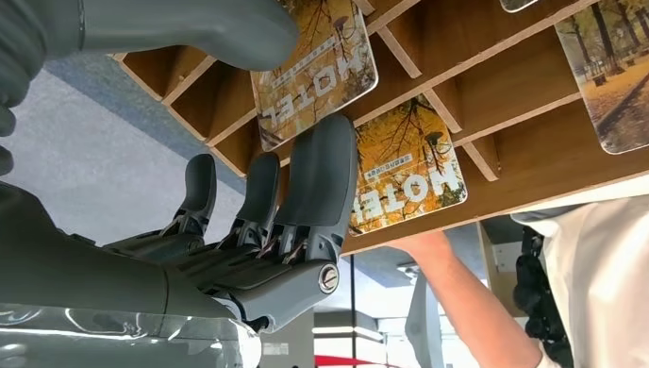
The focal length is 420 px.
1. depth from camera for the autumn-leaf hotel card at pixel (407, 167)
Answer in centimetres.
13.0 cm
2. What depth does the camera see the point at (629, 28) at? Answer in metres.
0.094 m
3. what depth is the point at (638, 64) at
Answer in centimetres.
9.4 cm
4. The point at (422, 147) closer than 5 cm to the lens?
No
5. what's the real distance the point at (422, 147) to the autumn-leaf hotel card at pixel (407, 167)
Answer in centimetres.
0.7 cm
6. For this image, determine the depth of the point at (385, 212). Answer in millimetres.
135 mm
